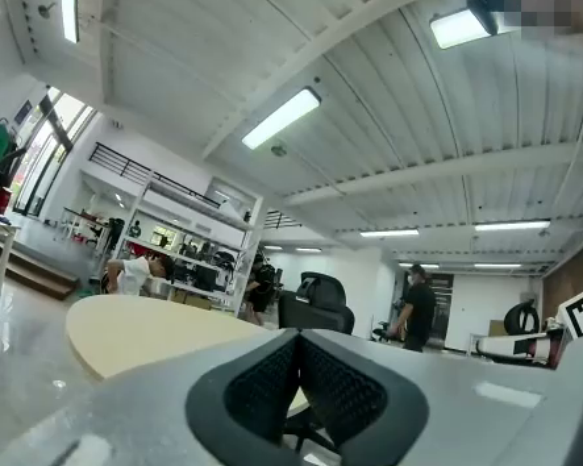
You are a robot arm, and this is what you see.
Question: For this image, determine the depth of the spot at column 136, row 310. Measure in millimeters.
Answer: 696

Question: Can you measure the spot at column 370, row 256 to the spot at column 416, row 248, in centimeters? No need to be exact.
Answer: 134

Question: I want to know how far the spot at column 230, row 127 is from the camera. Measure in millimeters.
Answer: 2230

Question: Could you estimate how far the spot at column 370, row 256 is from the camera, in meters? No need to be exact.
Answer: 5.24

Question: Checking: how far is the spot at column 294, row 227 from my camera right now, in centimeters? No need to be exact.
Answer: 584

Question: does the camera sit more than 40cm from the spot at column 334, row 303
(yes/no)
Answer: yes

